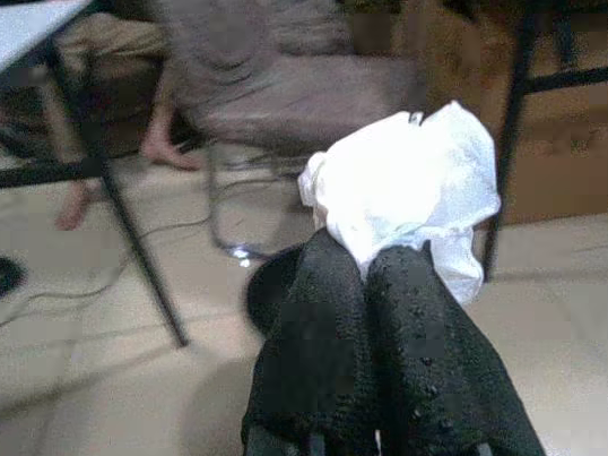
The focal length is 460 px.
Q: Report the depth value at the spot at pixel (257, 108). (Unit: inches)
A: 36.4in.
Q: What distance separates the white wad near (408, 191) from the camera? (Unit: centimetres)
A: 9.4cm.
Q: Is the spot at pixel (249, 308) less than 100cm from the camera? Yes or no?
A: Yes.
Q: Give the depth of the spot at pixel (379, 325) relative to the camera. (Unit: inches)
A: 2.6in.
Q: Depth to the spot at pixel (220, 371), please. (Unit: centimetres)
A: 92.9cm.
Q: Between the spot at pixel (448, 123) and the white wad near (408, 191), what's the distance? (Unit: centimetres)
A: 2.6cm.
